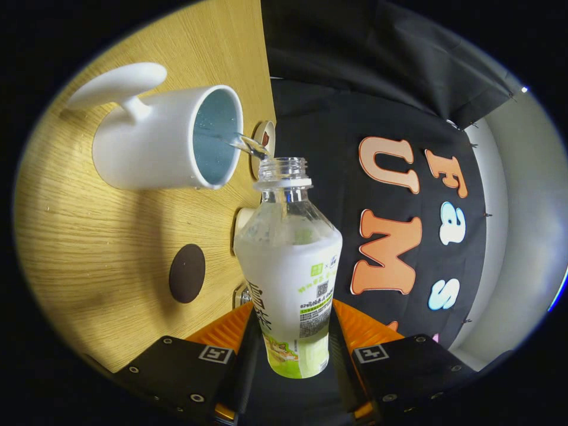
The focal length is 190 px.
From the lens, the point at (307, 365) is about 10.3 centimeters away.
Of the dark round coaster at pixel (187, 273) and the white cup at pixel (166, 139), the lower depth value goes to the white cup.
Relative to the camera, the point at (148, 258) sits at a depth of 14.6 centimeters.
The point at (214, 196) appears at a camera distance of 28.6 centimeters.
